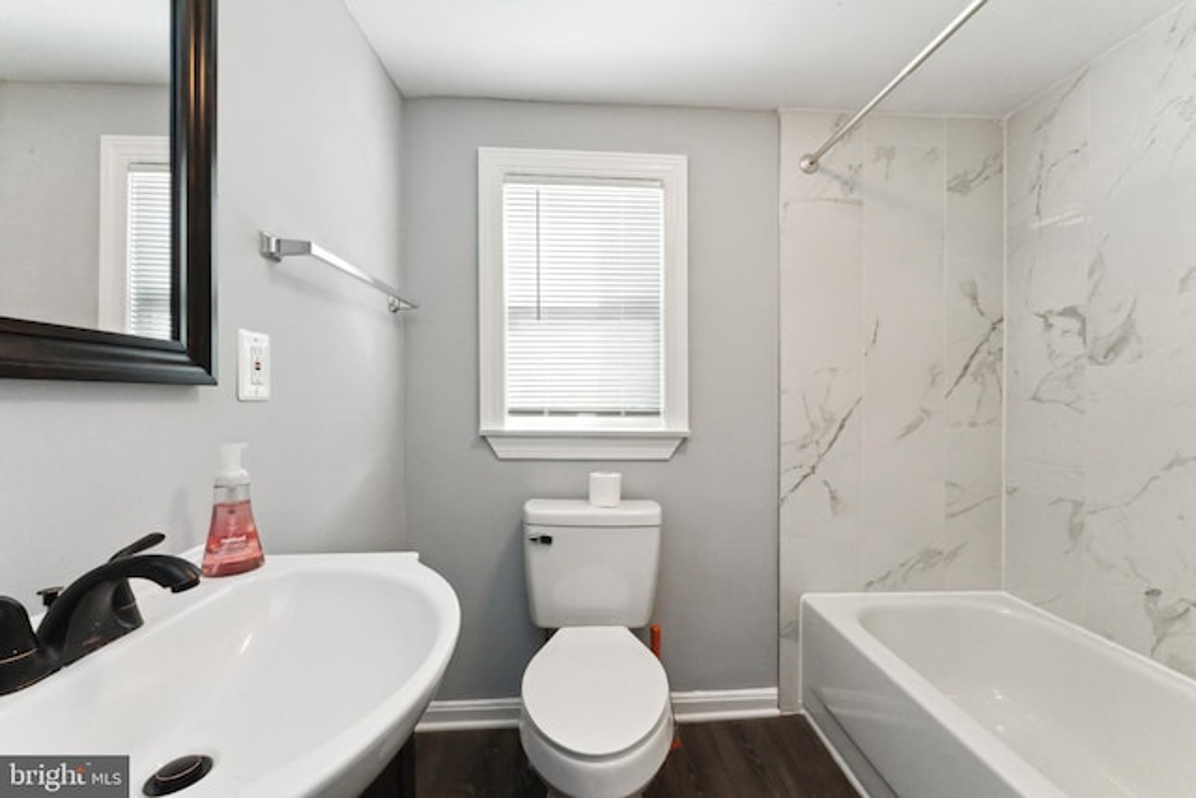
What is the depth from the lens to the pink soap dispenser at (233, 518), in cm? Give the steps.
Opposite edges: (221, 447), (244, 573)
Physical span across the view ≈ 19.7 cm
Apparent span = √((244 − 221)² + (573 − 447)²) = 128 px
Focal length ≈ 500 px
Depth = focal length × physical span ÷ apparent span = 500 × 19.7 ÷ 128 = 77.0 cm
